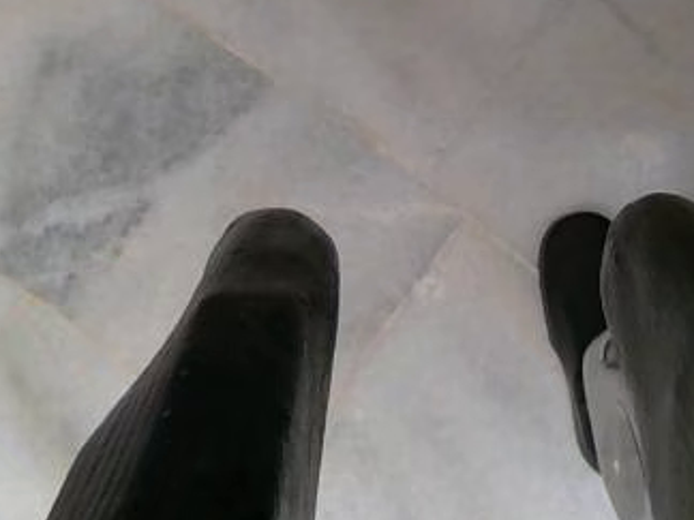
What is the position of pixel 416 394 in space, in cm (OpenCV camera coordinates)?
(5.2, 9.9, 65.3)

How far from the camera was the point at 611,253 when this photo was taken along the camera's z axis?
10.0 cm

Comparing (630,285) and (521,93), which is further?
(521,93)

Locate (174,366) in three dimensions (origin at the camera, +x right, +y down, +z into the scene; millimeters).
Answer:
(-13, 8, 71)

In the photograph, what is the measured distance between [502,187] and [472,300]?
0.283ft

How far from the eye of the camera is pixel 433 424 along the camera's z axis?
25.72 inches

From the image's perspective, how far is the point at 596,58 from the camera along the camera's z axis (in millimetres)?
609

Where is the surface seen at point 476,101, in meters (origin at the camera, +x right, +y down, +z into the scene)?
(0.095, -0.116, 0.627)

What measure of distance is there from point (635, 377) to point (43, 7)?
26.55 inches

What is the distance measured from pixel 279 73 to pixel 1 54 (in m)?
0.22

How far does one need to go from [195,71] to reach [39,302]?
0.22 meters

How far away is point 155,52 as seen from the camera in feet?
2.18

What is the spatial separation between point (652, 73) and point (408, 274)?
0.753 feet

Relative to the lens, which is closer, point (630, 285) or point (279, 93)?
point (630, 285)

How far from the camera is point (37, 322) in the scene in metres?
0.70

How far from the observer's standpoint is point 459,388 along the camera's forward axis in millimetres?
647

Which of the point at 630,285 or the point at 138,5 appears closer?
the point at 630,285

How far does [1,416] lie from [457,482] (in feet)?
1.18

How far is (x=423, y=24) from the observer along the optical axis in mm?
628

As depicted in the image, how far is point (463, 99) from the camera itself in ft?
2.06

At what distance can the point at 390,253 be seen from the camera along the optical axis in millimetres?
648
